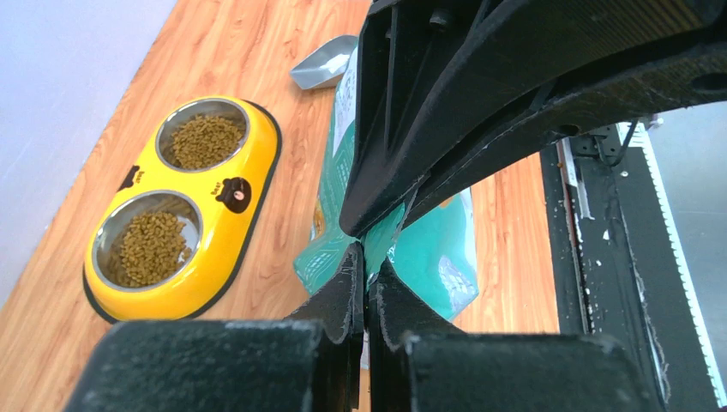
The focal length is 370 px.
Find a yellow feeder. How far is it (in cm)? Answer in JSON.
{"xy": [162, 188], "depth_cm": 49.7}
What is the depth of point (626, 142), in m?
0.499
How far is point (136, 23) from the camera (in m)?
0.666
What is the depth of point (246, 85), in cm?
64.8
